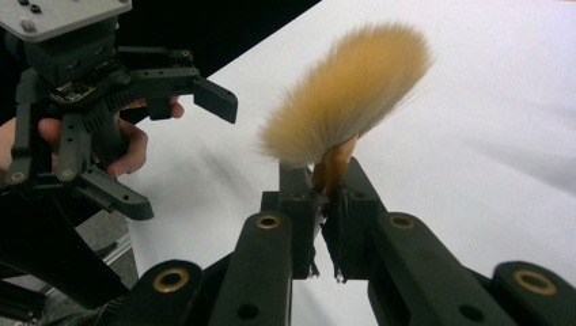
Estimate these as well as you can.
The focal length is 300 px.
the spot at pixel 82,140 camera range (centimeters) = 17.4
the spot at pixel 26,114 camera range (centimeters) = 17.7
the spot at pixel 480,139 camera range (centimeters) = 23.5
the spot at pixel 462,60 camera range (centimeters) = 30.0
the spot at pixel 447,29 camera range (centimeters) = 34.2
the spot at pixel 559,40 camera range (centimeters) = 27.2
